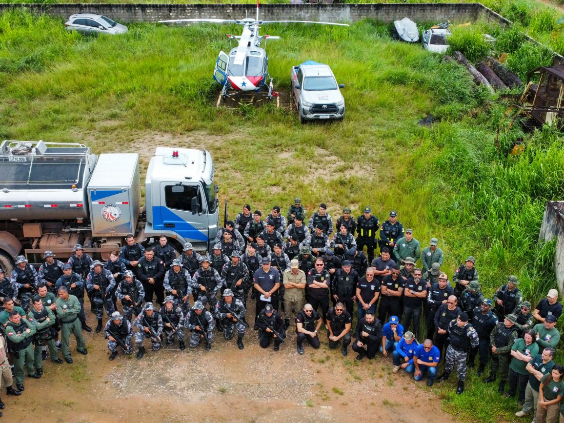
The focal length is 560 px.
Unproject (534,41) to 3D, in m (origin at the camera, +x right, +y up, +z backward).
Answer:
(10.43, 7.01, -22.84)

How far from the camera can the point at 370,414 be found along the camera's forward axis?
352 inches

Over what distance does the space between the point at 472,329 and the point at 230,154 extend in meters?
9.94

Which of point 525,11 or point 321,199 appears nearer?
point 321,199

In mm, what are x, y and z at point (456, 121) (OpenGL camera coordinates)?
(5862, 3025, -18589)

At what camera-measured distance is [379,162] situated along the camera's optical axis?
16663 millimetres

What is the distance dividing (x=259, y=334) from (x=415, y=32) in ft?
64.7

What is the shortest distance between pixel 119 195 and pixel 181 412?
4523 millimetres

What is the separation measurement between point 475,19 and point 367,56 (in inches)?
358

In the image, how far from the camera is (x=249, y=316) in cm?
1130

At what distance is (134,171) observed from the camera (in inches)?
466

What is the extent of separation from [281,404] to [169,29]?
2060 cm

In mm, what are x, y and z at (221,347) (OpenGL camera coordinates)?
(-1129, -2523, -10408)

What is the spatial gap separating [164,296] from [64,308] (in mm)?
2108

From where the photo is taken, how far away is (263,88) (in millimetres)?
20424

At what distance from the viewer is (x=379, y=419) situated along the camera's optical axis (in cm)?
884

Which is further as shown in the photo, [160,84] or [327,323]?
[160,84]

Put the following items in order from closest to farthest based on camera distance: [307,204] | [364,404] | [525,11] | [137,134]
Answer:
[364,404], [307,204], [137,134], [525,11]

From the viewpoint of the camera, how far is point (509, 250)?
39.9 ft

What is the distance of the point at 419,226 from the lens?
13583 millimetres

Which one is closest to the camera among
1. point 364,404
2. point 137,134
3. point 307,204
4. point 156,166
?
point 364,404

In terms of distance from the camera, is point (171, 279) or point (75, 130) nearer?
point (171, 279)

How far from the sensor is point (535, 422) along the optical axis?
27.9ft
